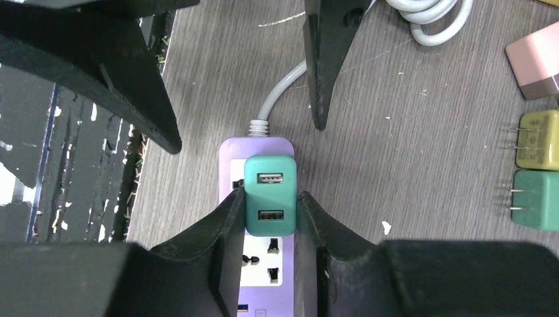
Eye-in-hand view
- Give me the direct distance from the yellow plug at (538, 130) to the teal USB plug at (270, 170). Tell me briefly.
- About 7.8 inches apart.
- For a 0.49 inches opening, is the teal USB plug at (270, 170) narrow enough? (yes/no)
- no
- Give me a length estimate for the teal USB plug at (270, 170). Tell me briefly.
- around 1.5 inches
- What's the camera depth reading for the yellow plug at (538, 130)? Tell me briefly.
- I'd say 7.8 inches.
